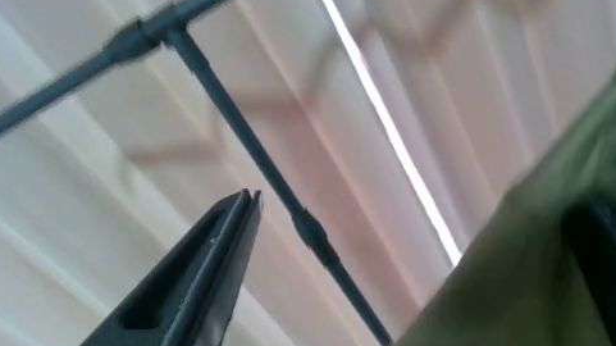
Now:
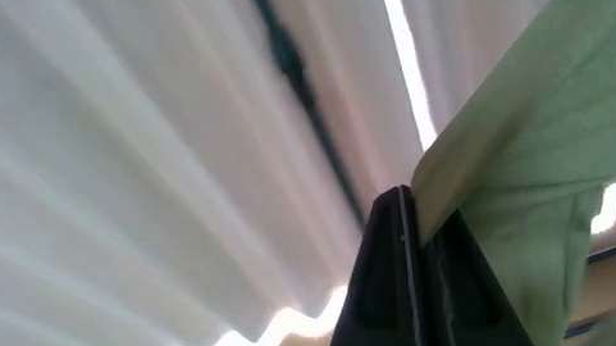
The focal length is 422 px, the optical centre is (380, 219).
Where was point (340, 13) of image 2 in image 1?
[363, 178]
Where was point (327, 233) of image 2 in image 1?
out of view
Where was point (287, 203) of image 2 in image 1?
[335, 332]
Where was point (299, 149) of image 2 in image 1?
[339, 287]
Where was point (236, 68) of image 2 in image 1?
[282, 228]
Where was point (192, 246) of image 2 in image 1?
out of view
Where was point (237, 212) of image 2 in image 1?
[289, 344]
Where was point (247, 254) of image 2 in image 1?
out of view
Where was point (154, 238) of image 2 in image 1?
out of view
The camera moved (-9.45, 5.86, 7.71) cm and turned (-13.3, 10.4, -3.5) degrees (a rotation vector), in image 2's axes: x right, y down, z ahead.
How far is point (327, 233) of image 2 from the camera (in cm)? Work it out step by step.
Same point in image 1: out of view, so can't triangulate
Estimated depth: about 98.9 cm
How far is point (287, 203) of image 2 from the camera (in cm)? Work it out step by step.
Same point in image 1: (335, 332)
Lens distortion: small
Corrected for the turn = (335, 332) rotated by (13.3, -10.4, 3.5) degrees = (254, 228)
Parallax in x = 254 - 287 = -33 px
Pixels from centre = 254 - 380 = -126 px
Depth = (focal length * move right - pixels from centre * move ahead) / parallax = (422 * (-9.45) - (-126) * 7.71) / (-33) = (-3987.9 - (-971.46)) / (-33) = -3016.44 / (-33) = 91.4 cm
